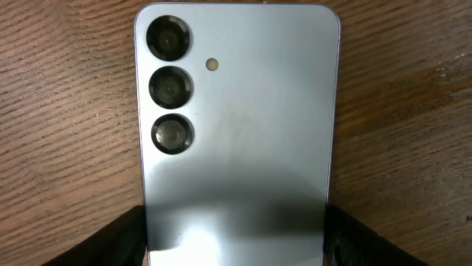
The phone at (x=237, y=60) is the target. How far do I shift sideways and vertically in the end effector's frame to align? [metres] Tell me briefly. The gripper should go 0.001 m right and 0.059 m up.
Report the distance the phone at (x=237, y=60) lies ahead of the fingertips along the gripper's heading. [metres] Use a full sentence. Projected onto the approach axis, the distance from the fingertips to the phone at (x=237, y=60) comes to 0.014 m.
